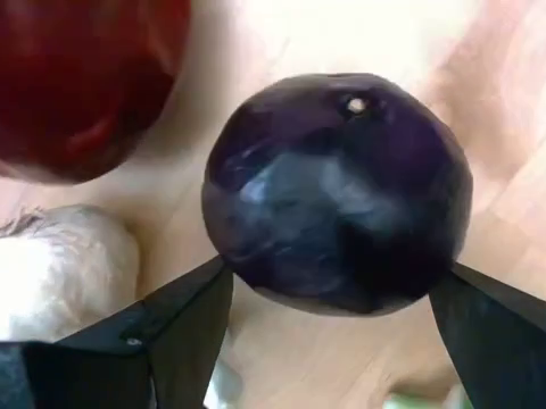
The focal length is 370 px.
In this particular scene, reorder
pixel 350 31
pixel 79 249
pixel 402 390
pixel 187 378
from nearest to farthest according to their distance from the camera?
pixel 187 378, pixel 79 249, pixel 350 31, pixel 402 390

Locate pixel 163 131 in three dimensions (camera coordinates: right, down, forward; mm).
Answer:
(-38, -25, 129)

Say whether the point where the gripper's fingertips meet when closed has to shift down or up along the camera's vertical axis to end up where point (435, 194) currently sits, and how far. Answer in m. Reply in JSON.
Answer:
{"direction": "up", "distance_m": 0.022}

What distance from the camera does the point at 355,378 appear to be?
0.484 feet

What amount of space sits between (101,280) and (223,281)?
0.03 meters

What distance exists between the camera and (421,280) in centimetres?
8.0

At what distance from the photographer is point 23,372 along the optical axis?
34 mm

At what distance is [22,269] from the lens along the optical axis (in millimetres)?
94

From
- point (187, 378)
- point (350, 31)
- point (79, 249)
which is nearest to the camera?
point (187, 378)

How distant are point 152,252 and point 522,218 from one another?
0.459 feet

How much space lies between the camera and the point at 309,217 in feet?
0.24

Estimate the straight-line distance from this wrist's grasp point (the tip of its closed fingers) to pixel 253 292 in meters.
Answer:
0.04

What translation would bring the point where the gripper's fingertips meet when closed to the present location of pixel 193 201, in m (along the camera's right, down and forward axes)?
(-0.042, -0.021, 0.025)

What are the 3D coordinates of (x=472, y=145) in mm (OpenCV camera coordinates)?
(73, -21, 131)

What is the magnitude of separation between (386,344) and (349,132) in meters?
0.10

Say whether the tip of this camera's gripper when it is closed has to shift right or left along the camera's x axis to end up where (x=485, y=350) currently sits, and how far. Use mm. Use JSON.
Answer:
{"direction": "right", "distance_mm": 31}

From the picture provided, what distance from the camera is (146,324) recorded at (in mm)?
64

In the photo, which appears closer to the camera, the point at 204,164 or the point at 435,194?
the point at 435,194

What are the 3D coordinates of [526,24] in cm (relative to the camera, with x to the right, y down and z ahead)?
(8.7, -6.2, 12.4)

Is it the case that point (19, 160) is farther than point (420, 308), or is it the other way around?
point (420, 308)

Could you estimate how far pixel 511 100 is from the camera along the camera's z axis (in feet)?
0.42

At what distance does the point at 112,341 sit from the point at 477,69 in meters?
0.14

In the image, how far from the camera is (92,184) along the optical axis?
0.13 metres

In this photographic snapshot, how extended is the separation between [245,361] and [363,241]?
9.5 cm

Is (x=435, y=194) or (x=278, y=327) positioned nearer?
(x=435, y=194)

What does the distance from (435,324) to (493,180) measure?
60 mm

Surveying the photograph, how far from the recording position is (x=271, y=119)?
7.9 centimetres
